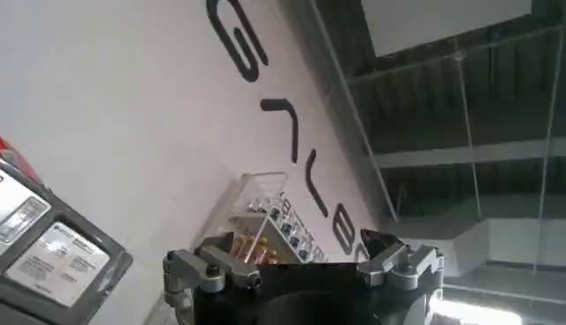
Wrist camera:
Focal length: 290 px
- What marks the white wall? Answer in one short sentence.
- Large dark letters or symbols run across it.
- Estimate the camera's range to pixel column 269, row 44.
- 1.92 metres.
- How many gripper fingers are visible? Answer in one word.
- Two
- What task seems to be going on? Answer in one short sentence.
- The gripper is empty and no clear task can be seen.
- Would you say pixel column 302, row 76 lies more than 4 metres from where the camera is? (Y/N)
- N.
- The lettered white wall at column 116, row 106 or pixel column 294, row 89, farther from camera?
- Pixel column 294, row 89.
